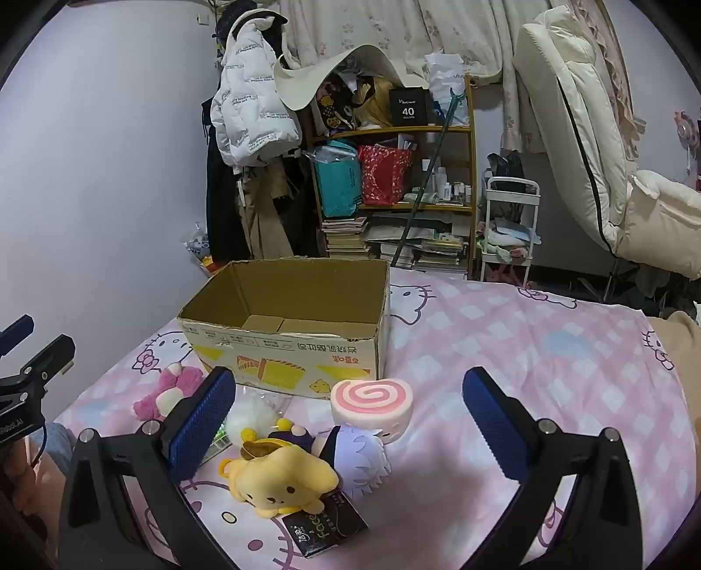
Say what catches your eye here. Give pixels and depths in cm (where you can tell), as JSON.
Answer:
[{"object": "cream recliner", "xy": [614, 153]}, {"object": "yellow dog plush", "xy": [280, 482], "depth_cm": 17.0}, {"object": "dark flat packet", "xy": [324, 526]}, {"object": "pale purple-haired plush", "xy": [363, 456], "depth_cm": 19.9}, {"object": "pink swirl roll squishy", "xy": [373, 405], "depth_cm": 23.7}]

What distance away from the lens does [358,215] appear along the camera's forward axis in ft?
3.815

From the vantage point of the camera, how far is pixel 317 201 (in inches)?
46.02

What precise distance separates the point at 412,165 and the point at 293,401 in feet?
3.492

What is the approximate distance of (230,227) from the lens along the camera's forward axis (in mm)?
1105

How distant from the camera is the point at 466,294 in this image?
462 millimetres

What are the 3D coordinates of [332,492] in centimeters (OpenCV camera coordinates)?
(-1.5, 18.3, 19.7)

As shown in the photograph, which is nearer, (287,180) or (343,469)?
(343,469)

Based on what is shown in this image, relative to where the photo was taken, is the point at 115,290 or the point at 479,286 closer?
the point at 479,286

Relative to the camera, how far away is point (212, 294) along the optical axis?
0.353 meters

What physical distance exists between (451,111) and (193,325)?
1029 millimetres

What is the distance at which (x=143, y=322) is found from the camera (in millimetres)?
1015

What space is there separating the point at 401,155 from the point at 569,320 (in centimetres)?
86.6

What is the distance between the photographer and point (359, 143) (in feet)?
3.336

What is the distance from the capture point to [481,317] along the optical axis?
1.300ft

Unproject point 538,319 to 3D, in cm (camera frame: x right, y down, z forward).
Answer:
(31.8, 4.8, 37.1)

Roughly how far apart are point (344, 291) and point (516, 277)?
1090 millimetres

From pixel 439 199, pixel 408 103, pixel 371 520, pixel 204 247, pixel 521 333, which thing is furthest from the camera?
pixel 204 247
